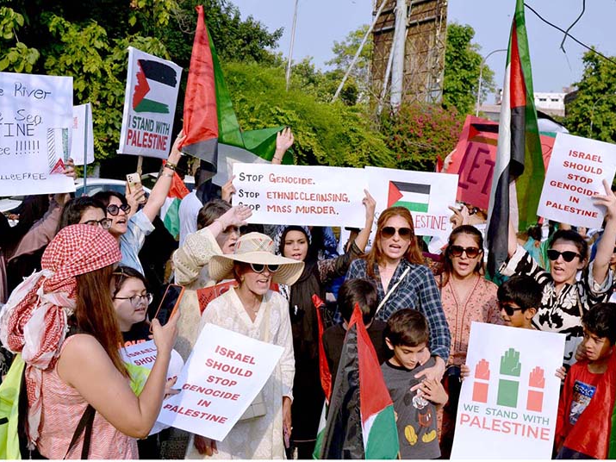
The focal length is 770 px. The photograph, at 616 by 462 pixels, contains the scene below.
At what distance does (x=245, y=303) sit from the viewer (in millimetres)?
4040

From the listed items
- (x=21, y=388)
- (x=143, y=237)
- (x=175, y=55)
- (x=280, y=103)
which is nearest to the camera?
(x=21, y=388)

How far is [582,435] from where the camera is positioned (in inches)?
155

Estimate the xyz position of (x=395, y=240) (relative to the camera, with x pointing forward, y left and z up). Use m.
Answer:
(4.70, -0.53, -0.06)

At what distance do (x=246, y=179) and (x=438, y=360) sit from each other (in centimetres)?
215

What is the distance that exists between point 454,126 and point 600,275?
60.4 ft

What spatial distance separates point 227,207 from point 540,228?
12.2 feet

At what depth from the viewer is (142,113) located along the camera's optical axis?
21.5 feet

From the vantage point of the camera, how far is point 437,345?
4312 mm

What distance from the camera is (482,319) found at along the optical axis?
476cm

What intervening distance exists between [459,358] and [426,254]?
1689 mm

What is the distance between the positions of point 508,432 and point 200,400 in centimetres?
169

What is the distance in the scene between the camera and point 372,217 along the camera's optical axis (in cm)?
543

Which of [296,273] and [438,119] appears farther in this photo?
[438,119]

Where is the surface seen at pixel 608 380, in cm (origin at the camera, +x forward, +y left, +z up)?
(392, -153, -76)

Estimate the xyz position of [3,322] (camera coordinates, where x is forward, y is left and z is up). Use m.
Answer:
(2.71, 1.08, -0.32)

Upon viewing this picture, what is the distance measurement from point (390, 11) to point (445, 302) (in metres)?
26.4

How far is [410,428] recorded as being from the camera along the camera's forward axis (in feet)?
13.1

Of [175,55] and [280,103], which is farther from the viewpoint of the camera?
[175,55]

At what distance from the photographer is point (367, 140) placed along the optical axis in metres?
20.1

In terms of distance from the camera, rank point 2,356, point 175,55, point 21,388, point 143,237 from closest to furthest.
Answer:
point 21,388
point 2,356
point 143,237
point 175,55

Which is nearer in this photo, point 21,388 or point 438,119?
point 21,388

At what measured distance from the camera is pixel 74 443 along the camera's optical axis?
2645 mm
